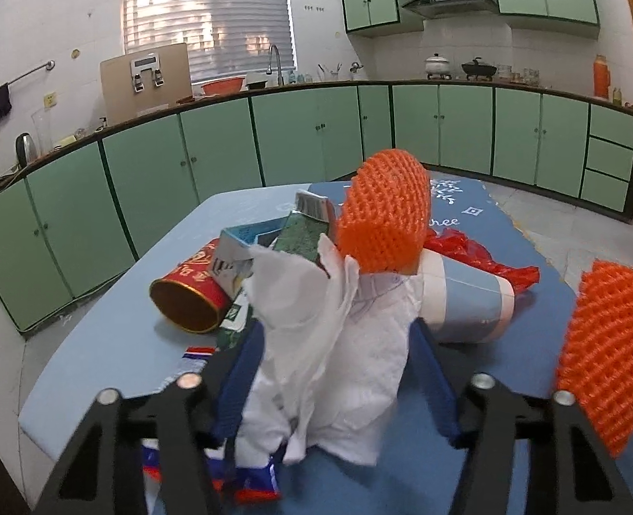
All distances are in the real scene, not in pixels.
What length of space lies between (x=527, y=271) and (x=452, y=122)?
224.1 centimetres

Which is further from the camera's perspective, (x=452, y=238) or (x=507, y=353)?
(x=452, y=238)

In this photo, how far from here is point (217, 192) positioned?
1.603 m

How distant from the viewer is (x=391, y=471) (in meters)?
0.127

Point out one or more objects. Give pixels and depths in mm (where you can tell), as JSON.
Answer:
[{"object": "blue tablecloth", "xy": [109, 360], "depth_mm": 221}, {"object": "red plastic bag", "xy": [471, 248]}, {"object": "small box", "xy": [238, 244], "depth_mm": 217}, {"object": "crumpled white tissue", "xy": [335, 321]}, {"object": "green carton", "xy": [301, 231], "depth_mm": 235}, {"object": "red can", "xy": [186, 293]}]

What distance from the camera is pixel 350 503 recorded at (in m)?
0.114

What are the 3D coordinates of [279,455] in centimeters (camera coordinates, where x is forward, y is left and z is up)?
(13.0, 2.1, -10.4)

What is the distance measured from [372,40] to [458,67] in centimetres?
105.9

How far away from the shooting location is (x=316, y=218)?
239mm

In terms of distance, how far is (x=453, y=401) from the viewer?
2.60 inches

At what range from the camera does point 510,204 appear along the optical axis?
1.586 m

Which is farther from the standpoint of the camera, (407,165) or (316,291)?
(407,165)

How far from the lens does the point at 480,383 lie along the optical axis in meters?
0.067

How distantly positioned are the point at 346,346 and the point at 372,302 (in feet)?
0.095

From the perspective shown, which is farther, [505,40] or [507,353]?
[505,40]

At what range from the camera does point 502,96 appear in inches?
61.43

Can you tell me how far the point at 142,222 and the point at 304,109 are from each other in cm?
120.7

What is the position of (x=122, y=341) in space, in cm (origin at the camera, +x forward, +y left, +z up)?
(24.5, 19.9, -8.5)
